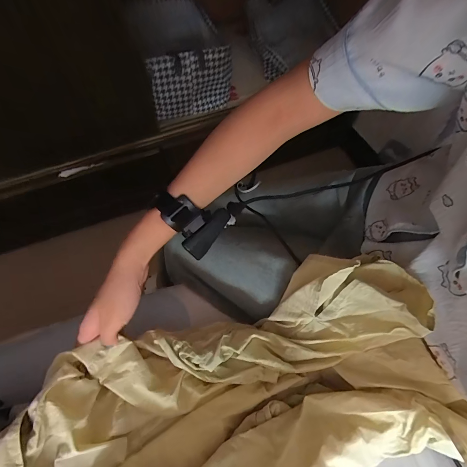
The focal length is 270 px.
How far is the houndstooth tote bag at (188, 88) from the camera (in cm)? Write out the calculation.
Endpoints: (151, 88), (231, 74)
True size ≈ 29.4 cm
Size in pixels = sqrt((231 - 151)^2 + (88 - 74)^2) = 81 px
Depth = focal length * true size / size in pixels = 270 * 29.4 / 81 = 98.0 cm
